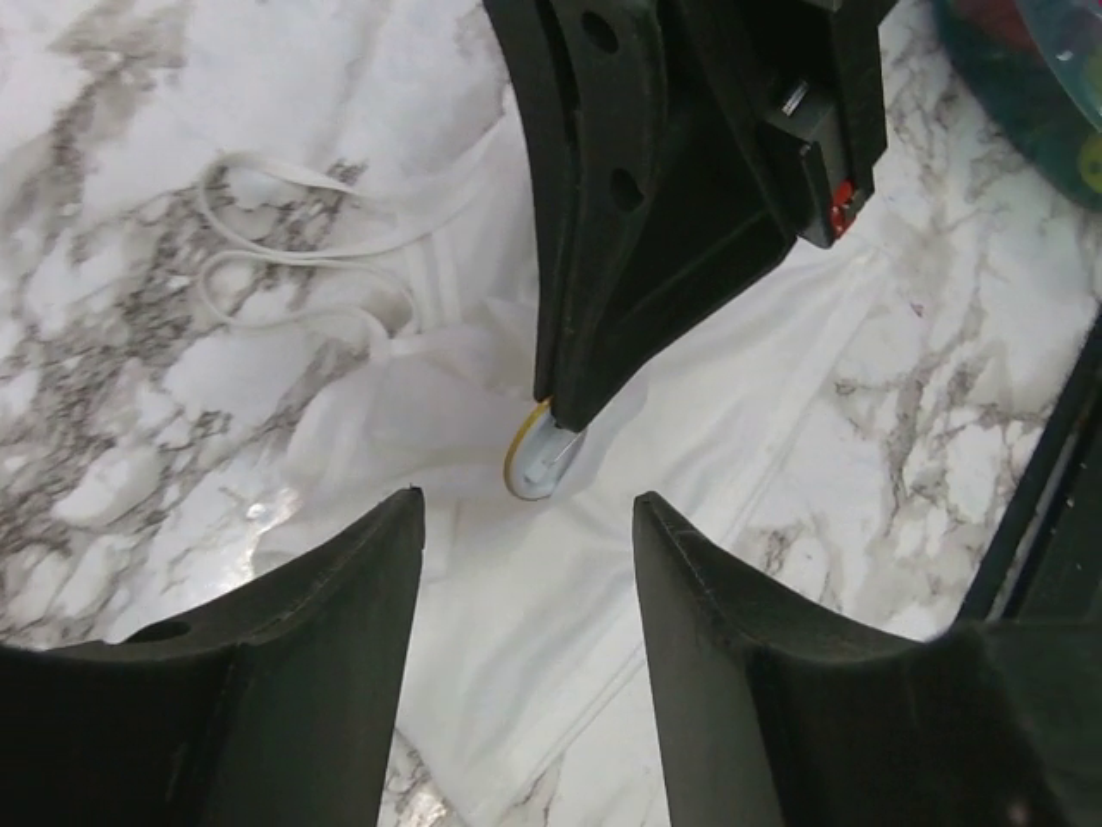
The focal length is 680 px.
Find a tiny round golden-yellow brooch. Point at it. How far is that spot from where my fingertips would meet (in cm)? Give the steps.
Where the fingertips would meet: at (526, 507), depth ≈ 14.9 cm
Tiny round golden-yellow brooch: at (534, 466), depth ≈ 19.6 cm
Ahead = object depth - fingertip depth = 19.6 - 14.9 = 4.7 cm
Right of the fingertips ≈ 0.0 cm
Down from the fingertips ≈ -0.6 cm
Total distance = √(ahead² + right² + down²) = √(4.7² + 0.0² + (-0.6)²) = 4.7 cm
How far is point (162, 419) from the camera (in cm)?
26.1
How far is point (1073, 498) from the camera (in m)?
0.393
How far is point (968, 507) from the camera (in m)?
0.369
